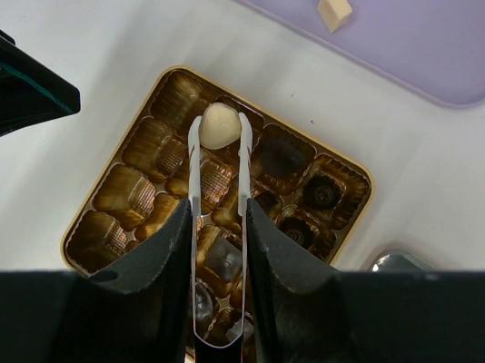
- Viewed in portrait after an anticlockwise quarter-turn, does the purple tray at (432, 23) lie toward the top or bottom?
- top
- Suppose the left side of the image were blacked out. Would the part of the purple tray at (432, 23) be hidden?
- no
